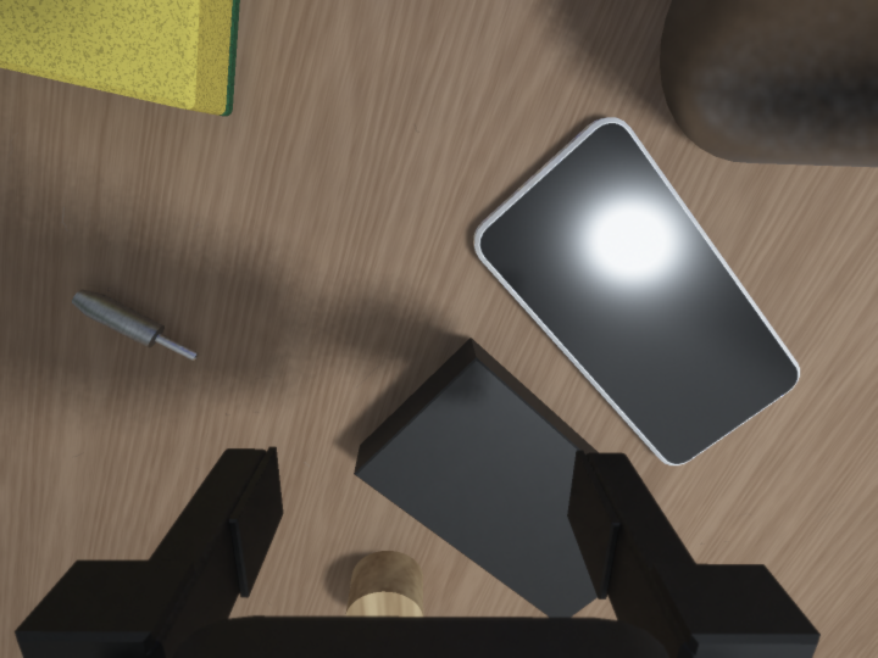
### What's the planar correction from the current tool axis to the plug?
12.2 centimeters to the left, 2.5 centimeters up.

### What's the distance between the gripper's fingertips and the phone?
12.1 centimeters.

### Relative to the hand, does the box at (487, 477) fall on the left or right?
Right.

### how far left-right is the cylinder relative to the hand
2.1 centimeters to the left.

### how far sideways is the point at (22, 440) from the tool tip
18.8 centimeters to the left.

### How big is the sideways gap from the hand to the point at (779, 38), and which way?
8.9 centimeters to the right.

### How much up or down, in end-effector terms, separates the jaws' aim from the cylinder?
10.7 centimeters down.

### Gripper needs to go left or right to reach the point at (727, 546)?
Right.

